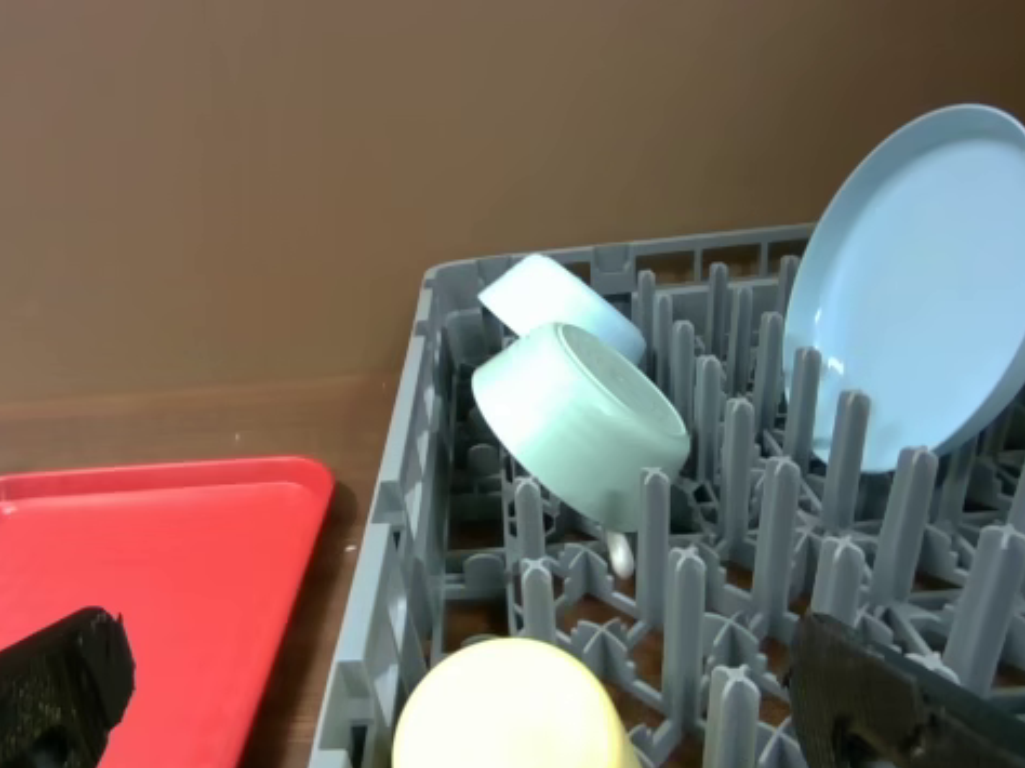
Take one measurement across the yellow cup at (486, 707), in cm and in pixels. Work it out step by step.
True size ≈ 5.4 cm
Edge pixels: (405, 707), (615, 707)
Apparent size = 615 − 405 = 210 px
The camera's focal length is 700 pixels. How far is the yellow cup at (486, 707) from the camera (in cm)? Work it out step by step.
Depth = focal length × true size / apparent size = 700 × 5.4 / 210 = 18.0 cm
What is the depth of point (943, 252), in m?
0.355
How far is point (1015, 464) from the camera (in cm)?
38.4
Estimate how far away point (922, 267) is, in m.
0.369
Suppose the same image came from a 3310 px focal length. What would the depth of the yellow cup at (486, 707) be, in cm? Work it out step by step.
Depth = focal length × true size / apparent size = 3310 × 5.4 / 210 = 85.1 cm
